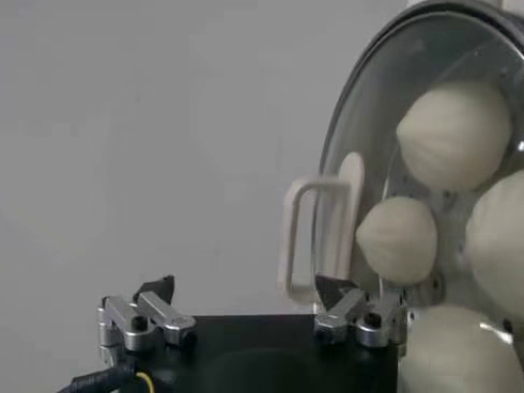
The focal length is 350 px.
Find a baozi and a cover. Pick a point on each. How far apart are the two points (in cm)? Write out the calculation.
Baozi: at (453, 121), depth ~ 22.6 cm
Cover: at (363, 128), depth ~ 31.3 cm
Offset in the image plane ~ 2.9 cm
Depth offset = 31.3 - 22.6 = 8.7 cm
Distance = sqrt(offset in the image plane**2 + depth offset**2) = sqrt(2.9**2 + 8.7**2) = 9.2 cm
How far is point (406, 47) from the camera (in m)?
0.243
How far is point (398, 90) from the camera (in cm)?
27.1
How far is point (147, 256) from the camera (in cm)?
53.7
